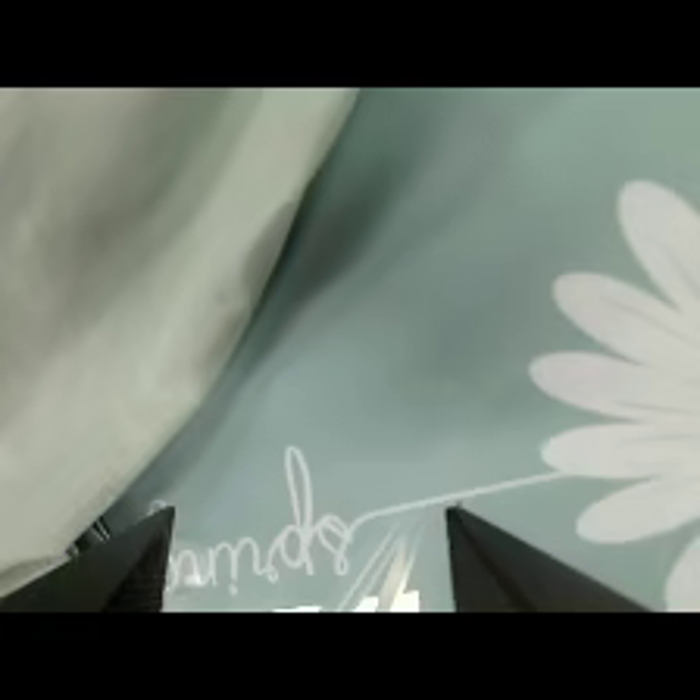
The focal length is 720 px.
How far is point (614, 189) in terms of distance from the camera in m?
0.162

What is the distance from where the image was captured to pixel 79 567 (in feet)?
0.495

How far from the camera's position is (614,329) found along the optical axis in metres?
0.174

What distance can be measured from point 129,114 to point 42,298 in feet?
0.270

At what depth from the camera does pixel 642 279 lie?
166 millimetres

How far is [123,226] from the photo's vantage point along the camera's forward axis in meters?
0.232

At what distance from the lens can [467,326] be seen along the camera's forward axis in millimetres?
191

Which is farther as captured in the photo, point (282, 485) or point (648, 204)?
point (282, 485)

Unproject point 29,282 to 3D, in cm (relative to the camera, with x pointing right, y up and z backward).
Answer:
(-10.1, 3.9, -26.3)

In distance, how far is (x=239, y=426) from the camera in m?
0.242

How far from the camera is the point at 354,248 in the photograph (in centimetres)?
19.7

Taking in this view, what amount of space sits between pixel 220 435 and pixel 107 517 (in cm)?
7.9

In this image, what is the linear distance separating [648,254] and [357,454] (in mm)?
100

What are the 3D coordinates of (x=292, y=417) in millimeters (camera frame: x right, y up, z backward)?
(-4, -9, -230)

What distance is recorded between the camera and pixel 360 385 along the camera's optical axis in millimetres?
214

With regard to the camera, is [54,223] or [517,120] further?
[54,223]

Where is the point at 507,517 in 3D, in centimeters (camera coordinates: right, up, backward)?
(5.9, -3.7, -20.6)

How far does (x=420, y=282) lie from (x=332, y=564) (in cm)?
10.5

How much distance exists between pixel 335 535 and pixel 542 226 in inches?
4.73

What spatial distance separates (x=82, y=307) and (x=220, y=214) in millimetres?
73
